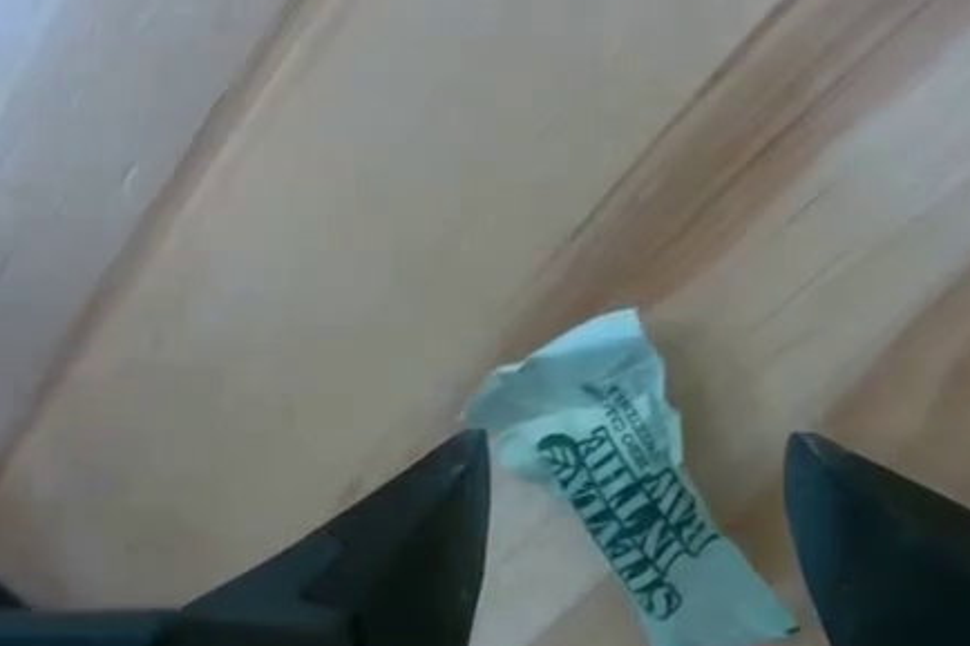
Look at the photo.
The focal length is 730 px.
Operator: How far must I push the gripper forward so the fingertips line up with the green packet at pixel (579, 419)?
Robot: about 0.8 cm
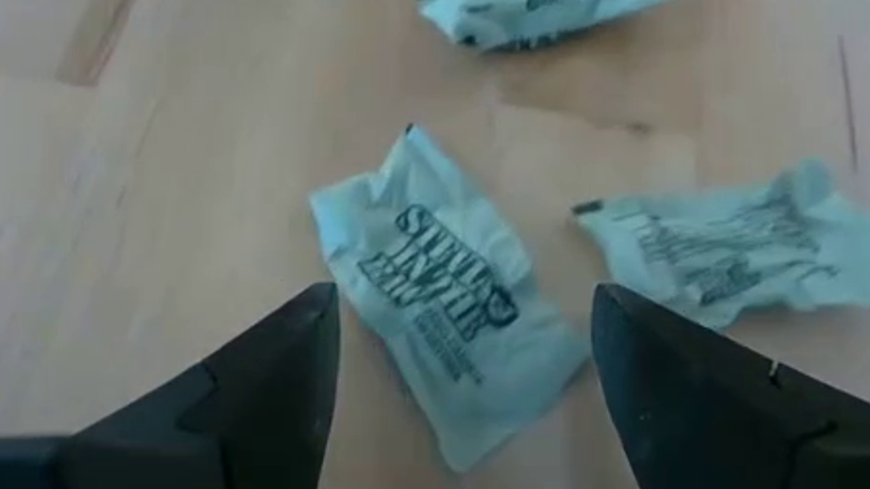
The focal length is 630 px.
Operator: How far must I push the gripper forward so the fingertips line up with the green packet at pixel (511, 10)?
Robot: about 4.2 cm
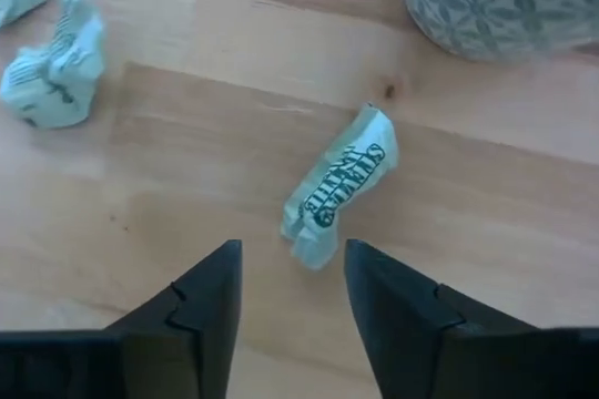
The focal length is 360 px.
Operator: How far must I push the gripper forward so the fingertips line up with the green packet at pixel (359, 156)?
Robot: about 1.5 cm
